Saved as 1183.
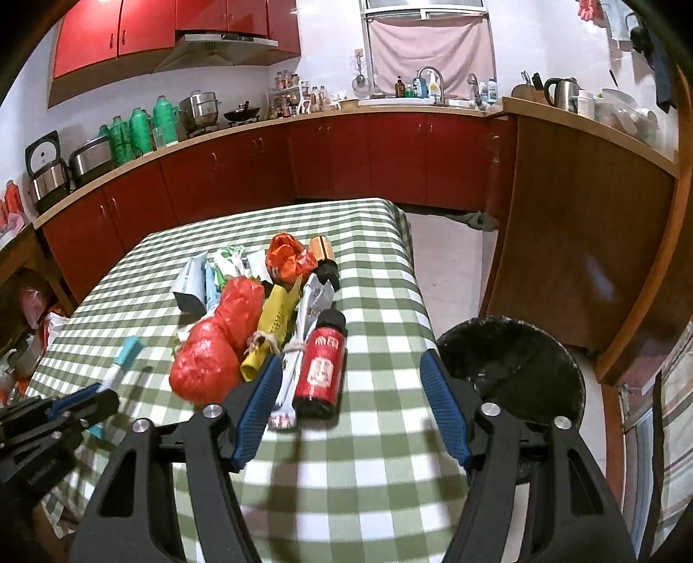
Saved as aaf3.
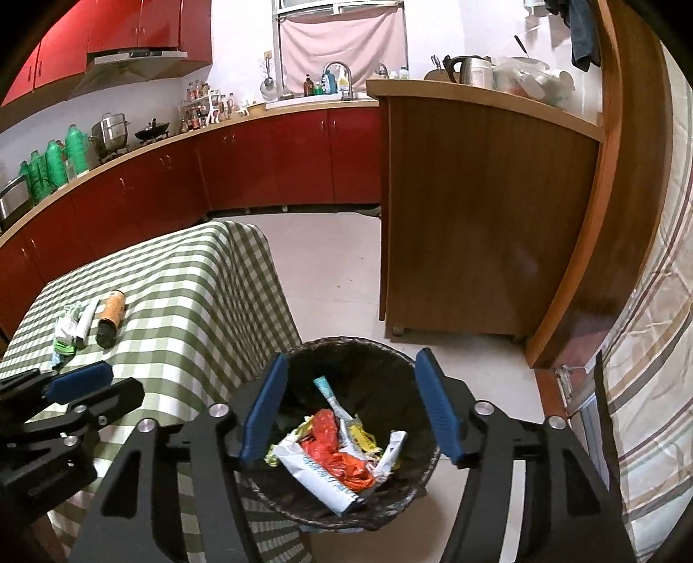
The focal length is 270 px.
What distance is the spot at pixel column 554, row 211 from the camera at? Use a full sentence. The spot at pixel column 554, row 211 lies at roughly 496 millimeters from the camera.
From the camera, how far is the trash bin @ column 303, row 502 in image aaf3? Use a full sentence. Along the camera's viewing axis, the trash bin @ column 303, row 502 in image aaf3 is 198 millimeters out.
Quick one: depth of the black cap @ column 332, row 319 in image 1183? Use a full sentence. The depth of the black cap @ column 332, row 319 in image 1183 is 171 millimeters.
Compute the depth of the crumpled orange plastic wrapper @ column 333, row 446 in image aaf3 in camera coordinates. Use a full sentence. From where the picture was taken, the crumpled orange plastic wrapper @ column 333, row 446 in image aaf3 is about 267 millimeters away.
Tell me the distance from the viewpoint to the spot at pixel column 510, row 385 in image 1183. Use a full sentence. The spot at pixel column 510, row 385 in image 1183 is at a depth of 320 millimeters.
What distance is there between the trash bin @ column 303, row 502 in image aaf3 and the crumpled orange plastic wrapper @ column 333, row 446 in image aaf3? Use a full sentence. Measured in 3D, the distance from the trash bin @ column 303, row 502 in image aaf3 to the crumpled orange plastic wrapper @ column 333, row 446 in image aaf3 is 79 millimeters.
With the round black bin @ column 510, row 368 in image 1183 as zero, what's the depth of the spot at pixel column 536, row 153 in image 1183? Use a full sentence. The camera's distance to the spot at pixel column 536, row 153 in image 1183 is greater than its distance to the round black bin @ column 510, row 368 in image 1183 by 122 millimeters.
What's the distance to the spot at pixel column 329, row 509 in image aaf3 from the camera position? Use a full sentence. Seen from the camera, the spot at pixel column 329, row 509 in image aaf3 lies at a depth of 191 millimeters.
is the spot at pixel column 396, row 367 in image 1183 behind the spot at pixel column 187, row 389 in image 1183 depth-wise yep
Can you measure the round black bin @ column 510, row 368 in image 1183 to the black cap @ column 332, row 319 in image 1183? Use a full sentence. From the round black bin @ column 510, row 368 in image 1183 to the black cap @ column 332, row 319 in image 1183 it is 307 millimeters.
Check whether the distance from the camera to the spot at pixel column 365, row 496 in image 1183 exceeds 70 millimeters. yep
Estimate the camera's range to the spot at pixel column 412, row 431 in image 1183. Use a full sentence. The range from the camera to the spot at pixel column 412, row 431 in image 1183 is 126 millimeters.
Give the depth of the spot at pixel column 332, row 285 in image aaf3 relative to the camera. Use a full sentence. The spot at pixel column 332, row 285 in image aaf3 is at a depth of 1164 millimeters.
